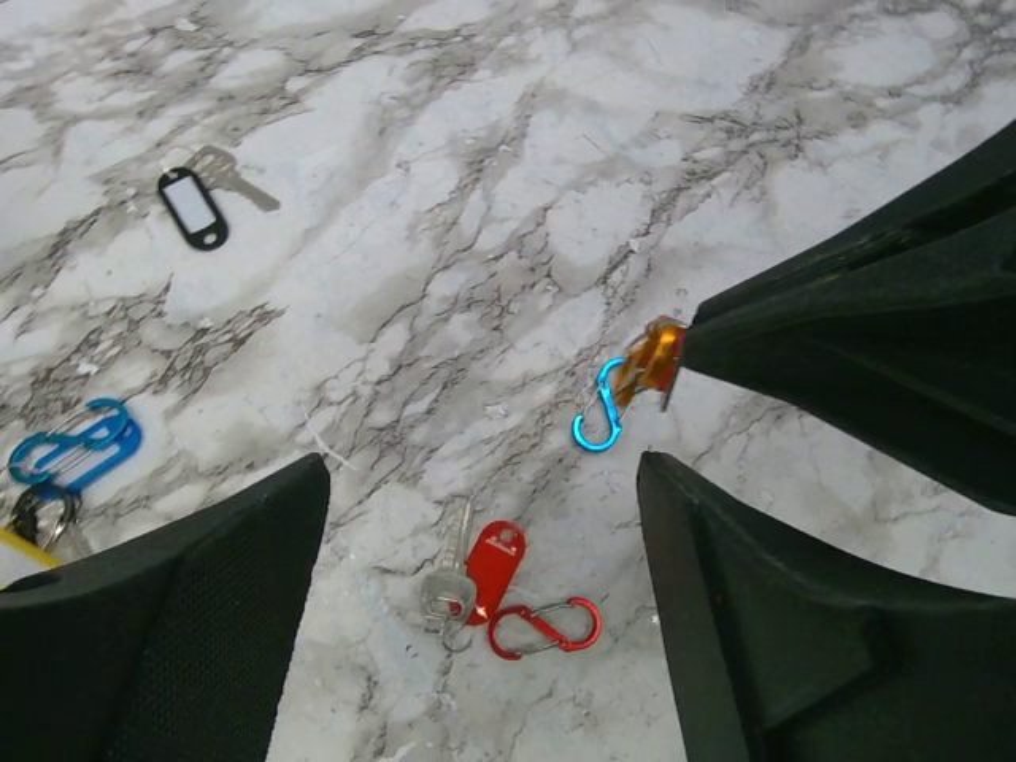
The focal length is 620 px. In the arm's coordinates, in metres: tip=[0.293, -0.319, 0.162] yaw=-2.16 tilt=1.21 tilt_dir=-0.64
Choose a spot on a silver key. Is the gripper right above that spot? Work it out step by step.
Silver key: pixel (450, 580)
Spot straight below the gripper: (458, 532)
Offset right in the image ≈ -0.003 m
Offset up in the image ≈ -0.021 m
Image right, in the arm's axes = (cos(yaw), sin(yaw)) = (cos(-2.16), sin(-2.16)) = (-0.556, -0.831)
Image up, in the arm's axes = (-sin(yaw), cos(yaw)) = (0.831, -0.556)
Move = offset right · image right + offset up · image up = -0.003 · (-0.556, -0.831) + (-0.021) · (0.831, -0.556) = (-0.016, 0.014) m
Target = tip + move = (0.293, -0.319) + (-0.016, 0.014) = (0.277, -0.305) m
Length of the move = √((-0.016)² + 0.014²) = 0.021 m
Lined up (within 0.02 m)? 0.021 ≥ 0.02, so no
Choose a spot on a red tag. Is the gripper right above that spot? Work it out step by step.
Red tag: pixel (496, 559)
Spot straight below the gripper: (458, 532)
Offset right in the image ≈ 0.018 m
Offset up in the image ≈ -0.012 m
Image right, in the arm's axes = (cos(yaw), sin(yaw)) = (cos(-2.16), sin(-2.16)) = (-0.556, -0.831)
Image up, in the arm's axes = (-sin(yaw), cos(yaw)) = (0.831, -0.556)
Move = offset right · image right + offset up · image up = 0.018 · (-0.556, -0.831) + (-0.012) · (0.831, -0.556) = (-0.020, -0.008) m
Target = tip + move = (0.293, -0.319) + (-0.020, -0.008) = (0.273, -0.327) m
Length of the move = √((-0.020)² + (-0.008)²) = 0.022 m
Lined up (within 0.02 m)? 0.022 ≥ 0.02, so no
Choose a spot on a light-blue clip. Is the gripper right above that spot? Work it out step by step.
Light-blue clip: pixel (599, 405)
Spot straight below the gripper: (458, 532)
Offset right in the image ≈ 0.069 m
Offset up in the image ≈ 0.062 m
Image right, in the arm's axes = (cos(yaw), sin(yaw)) = (cos(-2.16), sin(-2.16)) = (-0.556, -0.831)
Image up, in the arm's axes = (-sin(yaw), cos(yaw)) = (0.831, -0.556)
Move = offset right · image right + offset up · image up = 0.069 · (-0.556, -0.831) + 0.062 · (0.831, -0.556) = (0.013, -0.092) m
Target = tip + move = (0.293, -0.319) + (0.013, -0.092) = (0.306, -0.411) m
Length of the move = √(0.013² + (-0.092)²) = 0.093 m
Lined up (within 0.02 m)? 0.093 ≥ 0.02, so no
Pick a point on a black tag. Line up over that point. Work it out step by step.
Black tag: pixel (194, 207)
Spot straight below the gripper: (458, 532)
Offset right in the image ≈ -0.137 m
Offset up in the image ≈ 0.160 m
Image right, in the arm's axes = (cos(yaw), sin(yaw)) = (cos(-2.16), sin(-2.16)) = (-0.556, -0.831)
Image up, in the arm's axes = (-sin(yaw), cos(yaw)) = (0.831, -0.556)
Move = offset right · image right + offset up · image up = -0.137 · (-0.556, -0.831) + 0.160 · (0.831, -0.556) = (0.209, 0.025) m
Target = tip + move = (0.293, -0.319) + (0.209, 0.025) = (0.502, -0.294) m
Length of the move = √(0.209² + 0.025²) = 0.210 m
Lined up before the move (within 0.02 m)? 0.210 ≥ 0.02, so no
